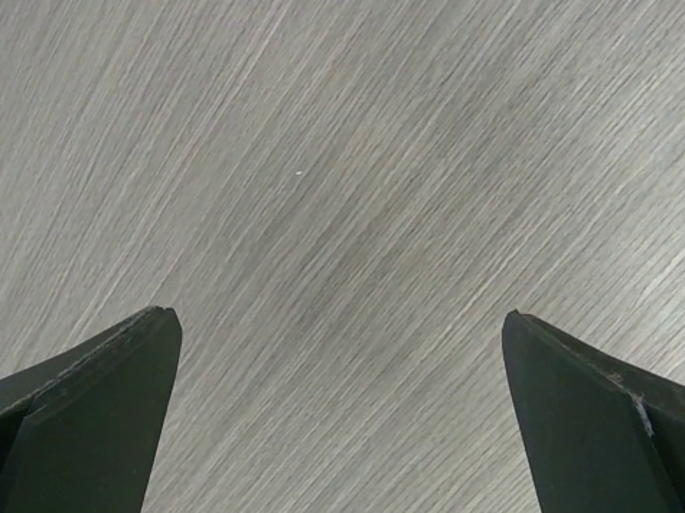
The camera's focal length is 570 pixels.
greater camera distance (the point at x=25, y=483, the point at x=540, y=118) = The point at x=540, y=118.
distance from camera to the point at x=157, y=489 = 13.4 in.
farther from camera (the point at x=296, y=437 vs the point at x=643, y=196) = The point at x=296, y=437.
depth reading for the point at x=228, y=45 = 11.3 in.
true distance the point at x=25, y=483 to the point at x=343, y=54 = 9.1 in.
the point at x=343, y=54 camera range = 10.5 in.
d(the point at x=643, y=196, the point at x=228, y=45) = 8.2 in.
